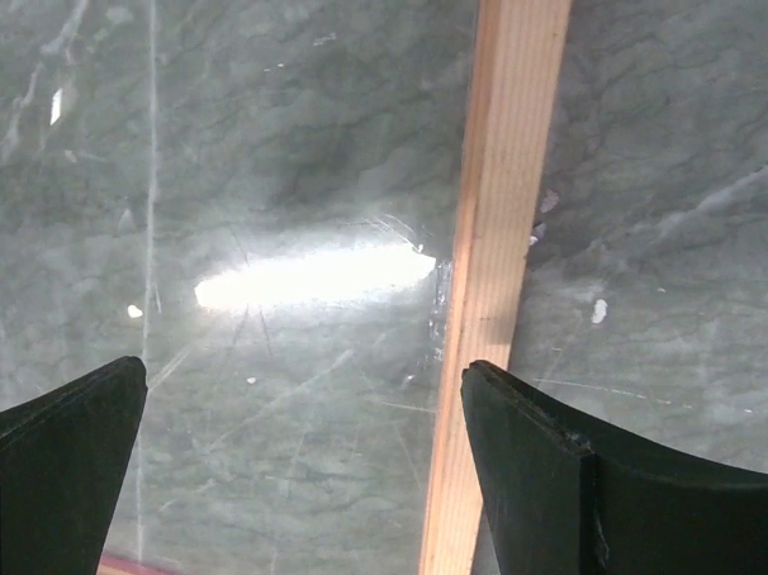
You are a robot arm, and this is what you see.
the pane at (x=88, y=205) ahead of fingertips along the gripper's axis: 8 centimeters
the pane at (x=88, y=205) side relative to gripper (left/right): left
